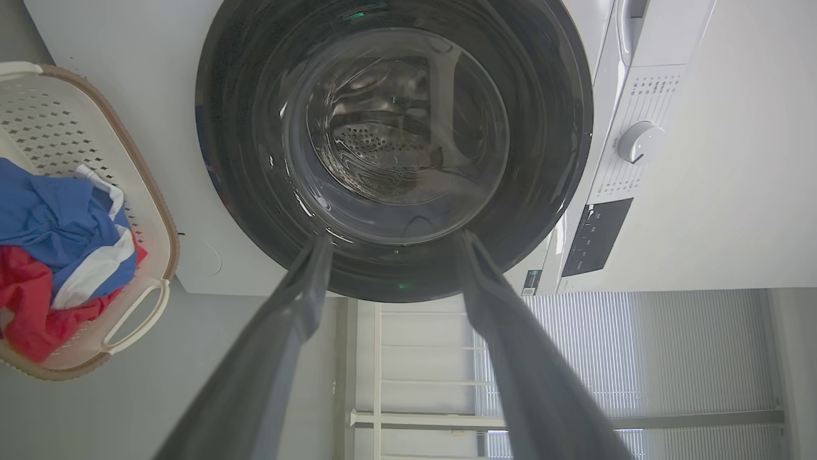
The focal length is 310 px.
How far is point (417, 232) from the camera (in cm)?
51.4
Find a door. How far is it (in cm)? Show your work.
Location: (243, 160)
Endpoints: (202, 151), (588, 151)
Apparent size = 588 - 202 = 386 px
Actual size ~ 49.3 cm
Depth = focal length * actual size / apparent size = 310 * 49.3 / 386 = 39.6 cm
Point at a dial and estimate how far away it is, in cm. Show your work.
Location: (638, 141)
Endpoints: (625, 160), (651, 123)
Apparent size = sqrt((651 - 625)**2 + (160 - 123)**2) = 45 px
Actual size ~ 5.8 cm
Depth = focal length * actual size / apparent size = 310 * 5.8 / 45 = 40.0 cm
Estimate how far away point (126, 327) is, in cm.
38.4
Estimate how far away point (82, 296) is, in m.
0.330
